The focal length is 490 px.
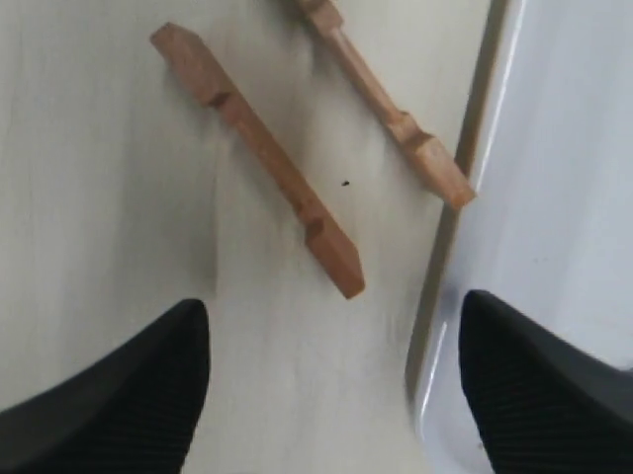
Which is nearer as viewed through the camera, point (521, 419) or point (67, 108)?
point (521, 419)

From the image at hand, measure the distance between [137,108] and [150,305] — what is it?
5.6cm

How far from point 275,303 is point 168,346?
52 mm

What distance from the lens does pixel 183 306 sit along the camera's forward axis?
111 millimetres

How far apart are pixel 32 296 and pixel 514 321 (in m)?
0.128

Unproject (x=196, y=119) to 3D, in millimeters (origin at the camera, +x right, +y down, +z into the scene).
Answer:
(-32, -26, 131)

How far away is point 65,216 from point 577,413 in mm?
128

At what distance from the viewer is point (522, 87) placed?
132 millimetres

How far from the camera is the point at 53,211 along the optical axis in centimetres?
13.5

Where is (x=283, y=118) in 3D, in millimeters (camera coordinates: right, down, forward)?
(-9, -26, 131)

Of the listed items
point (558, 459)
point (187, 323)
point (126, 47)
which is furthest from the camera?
point (126, 47)

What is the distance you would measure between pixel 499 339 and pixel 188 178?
88 mm

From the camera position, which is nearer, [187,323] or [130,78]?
[187,323]

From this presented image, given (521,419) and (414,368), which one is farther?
(414,368)

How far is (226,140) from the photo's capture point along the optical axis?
0.434ft

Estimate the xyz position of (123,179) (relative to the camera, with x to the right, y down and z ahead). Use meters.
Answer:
(-0.052, -0.010, 0.134)

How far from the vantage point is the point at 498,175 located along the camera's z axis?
137 millimetres

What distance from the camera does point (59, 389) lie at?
0.076 meters

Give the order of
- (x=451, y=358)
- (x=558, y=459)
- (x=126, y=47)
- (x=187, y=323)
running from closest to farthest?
(x=558, y=459), (x=187, y=323), (x=126, y=47), (x=451, y=358)

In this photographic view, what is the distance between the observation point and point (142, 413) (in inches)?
3.24

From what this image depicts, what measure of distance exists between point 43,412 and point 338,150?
9.1 cm

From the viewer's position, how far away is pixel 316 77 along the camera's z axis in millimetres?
129

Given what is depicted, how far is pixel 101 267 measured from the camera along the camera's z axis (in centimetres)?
14.0
